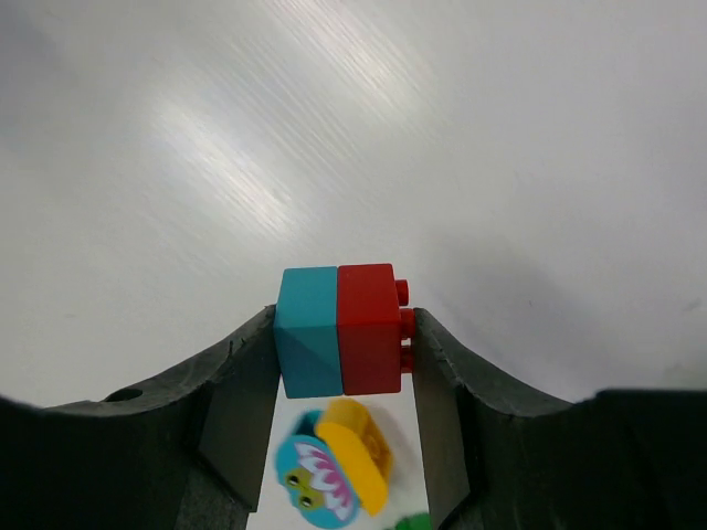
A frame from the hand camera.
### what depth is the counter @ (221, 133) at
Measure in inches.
10.1 in.

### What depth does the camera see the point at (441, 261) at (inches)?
9.8 in.

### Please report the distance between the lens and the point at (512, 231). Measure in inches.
9.4 in.

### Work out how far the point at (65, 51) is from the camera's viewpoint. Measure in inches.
10.3 in.

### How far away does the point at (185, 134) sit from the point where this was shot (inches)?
10.2 in.

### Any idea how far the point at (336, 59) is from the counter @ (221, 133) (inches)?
3.1 in.

